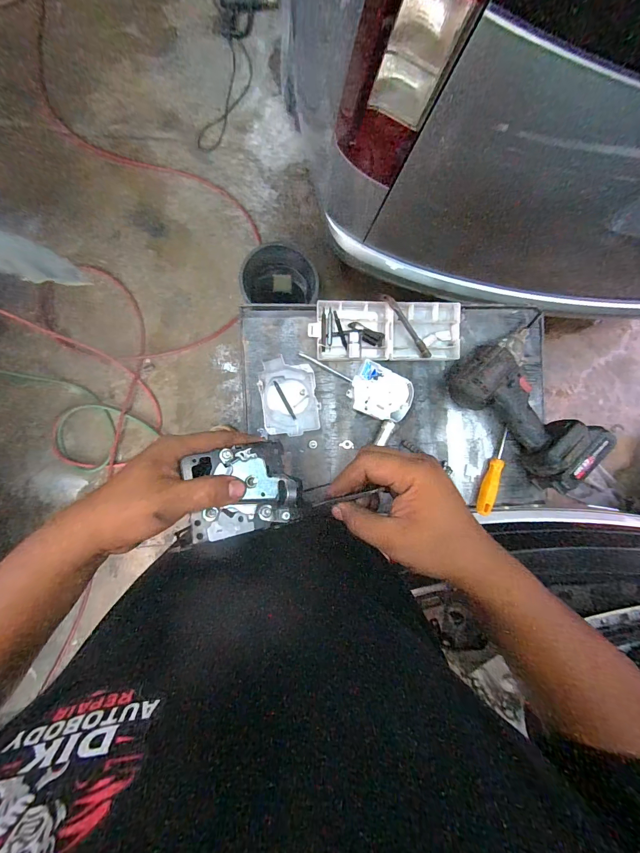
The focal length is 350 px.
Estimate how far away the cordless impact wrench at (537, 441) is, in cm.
52.1
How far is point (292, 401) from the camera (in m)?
0.50
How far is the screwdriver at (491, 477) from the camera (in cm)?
54.9
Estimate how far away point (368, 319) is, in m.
0.52
